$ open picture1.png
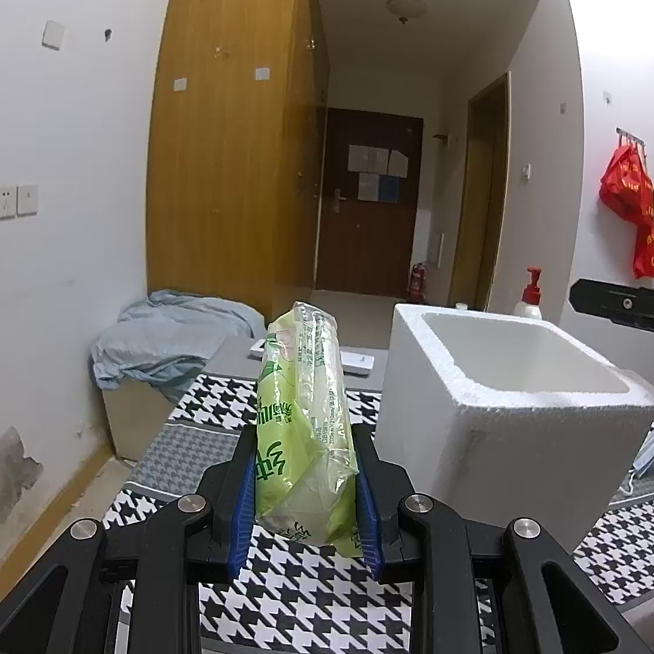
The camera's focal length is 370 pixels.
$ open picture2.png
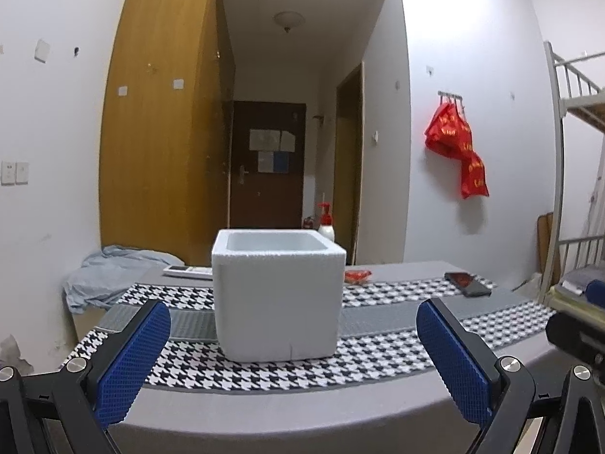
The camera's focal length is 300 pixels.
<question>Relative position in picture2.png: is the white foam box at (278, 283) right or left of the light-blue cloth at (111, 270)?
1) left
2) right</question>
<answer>2)</answer>
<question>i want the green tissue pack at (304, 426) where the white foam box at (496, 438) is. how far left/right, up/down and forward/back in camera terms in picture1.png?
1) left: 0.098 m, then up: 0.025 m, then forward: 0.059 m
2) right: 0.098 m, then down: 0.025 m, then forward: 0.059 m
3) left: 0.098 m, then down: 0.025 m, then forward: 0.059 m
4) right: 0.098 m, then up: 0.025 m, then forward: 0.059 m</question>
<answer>2)</answer>
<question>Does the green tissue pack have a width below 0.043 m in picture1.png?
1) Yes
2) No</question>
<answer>1)</answer>
